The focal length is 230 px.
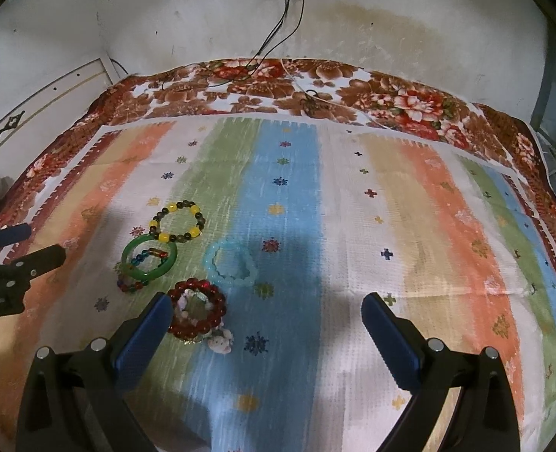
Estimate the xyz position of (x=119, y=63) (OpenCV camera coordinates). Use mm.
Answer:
(-779, -821, 741)

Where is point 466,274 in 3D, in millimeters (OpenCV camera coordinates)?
(266, 65, 242)

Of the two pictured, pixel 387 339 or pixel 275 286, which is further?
pixel 275 286

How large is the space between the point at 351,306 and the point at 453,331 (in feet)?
0.452

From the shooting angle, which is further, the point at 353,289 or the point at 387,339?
the point at 353,289

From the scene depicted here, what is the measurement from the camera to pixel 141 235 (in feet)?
0.921

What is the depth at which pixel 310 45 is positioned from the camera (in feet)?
2.190

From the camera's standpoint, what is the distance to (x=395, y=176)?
0.376 meters

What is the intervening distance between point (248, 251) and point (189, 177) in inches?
7.06

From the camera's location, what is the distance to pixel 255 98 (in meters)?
0.594

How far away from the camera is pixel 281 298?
231 millimetres

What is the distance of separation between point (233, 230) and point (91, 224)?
0.809 feet

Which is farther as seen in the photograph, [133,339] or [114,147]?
[114,147]

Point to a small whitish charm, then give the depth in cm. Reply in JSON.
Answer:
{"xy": [220, 342], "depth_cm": 19.6}

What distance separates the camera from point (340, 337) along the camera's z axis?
20.2 centimetres

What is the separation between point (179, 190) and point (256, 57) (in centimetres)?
72.2

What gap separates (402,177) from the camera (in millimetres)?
372

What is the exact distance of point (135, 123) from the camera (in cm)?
53.7
